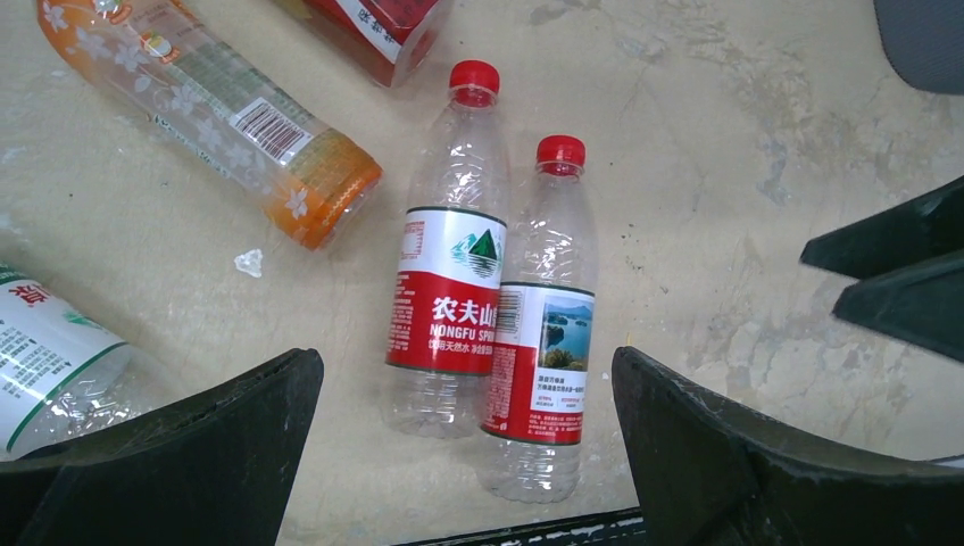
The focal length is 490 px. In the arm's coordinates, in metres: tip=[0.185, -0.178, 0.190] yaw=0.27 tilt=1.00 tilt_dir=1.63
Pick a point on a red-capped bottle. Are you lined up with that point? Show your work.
Red-capped bottle: pixel (453, 241)
Where the gripper would land, going straight down: (403, 349)
Offset right in the image ~ 0.024 m
Offset up in the image ~ 0.060 m
Image right, in the arm's axes = (cos(yaw), sin(yaw)) = (cos(0.27), sin(0.27)) = (0.964, 0.267)
Image up, in the arm's axes = (-sin(yaw), cos(yaw)) = (-0.267, 0.964)
Move = offset right * image right + offset up * image up = 0.024 * (0.964, 0.267) + 0.060 * (-0.267, 0.964) = (0.007, 0.064) m
New position = tip + move = (0.185, -0.178) + (0.007, 0.064) = (0.192, -0.114) m
Distance to move = sqrt(0.007**2 + 0.064**2) = 0.064 m
Lined up (within 0.02 m)? 0.064 >= 0.02, so no
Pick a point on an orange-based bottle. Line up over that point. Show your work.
Orange-based bottle: pixel (139, 46)
Where the gripper would land, going straight down: (403, 349)
Offset right in the image ~ -0.133 m
Offset up in the image ~ 0.146 m
Image right, in the arm's axes = (cos(yaw), sin(yaw)) = (cos(0.27), sin(0.27)) = (0.964, 0.267)
Image up, in the arm's axes = (-sin(yaw), cos(yaw)) = (-0.267, 0.964)
Move = offset right * image right + offset up * image up = -0.133 * (0.964, 0.267) + 0.146 * (-0.267, 0.964) = (-0.167, 0.105) m
New position = tip + move = (0.185, -0.178) + (-0.167, 0.105) = (0.018, -0.073) m
Distance to move = sqrt((-0.167)**2 + 0.105**2) = 0.197 m
Lined up before moving (within 0.02 m)? 0.197 >= 0.02, so no
